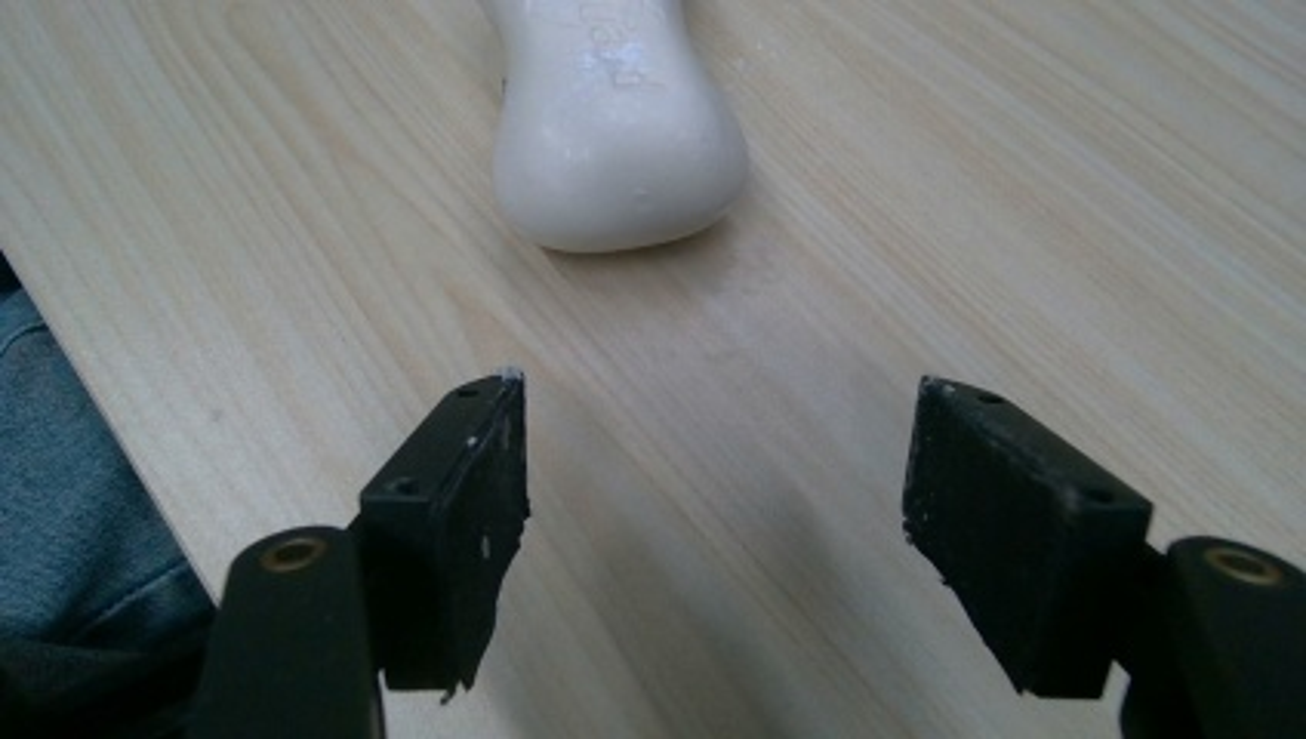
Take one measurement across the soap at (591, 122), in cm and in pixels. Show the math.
Physical size ~ 4.5 cm
Edge pixels: (499, 129), (730, 113)
Size in pixels = sqrt((730 - 499)**2 + (129 - 113)**2) = 232 px
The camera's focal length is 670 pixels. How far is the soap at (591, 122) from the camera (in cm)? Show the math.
Distance from the camera = focal length * physical size / size in pixels = 670 * 4.5 / 232 = 13.0 cm
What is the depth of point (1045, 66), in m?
0.171
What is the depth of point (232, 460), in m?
0.128
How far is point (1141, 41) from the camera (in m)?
0.174
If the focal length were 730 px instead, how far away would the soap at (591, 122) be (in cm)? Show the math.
Distance from the camera = focal length * physical size / size in pixels = 730 * 4.5 / 232 = 14.2 cm
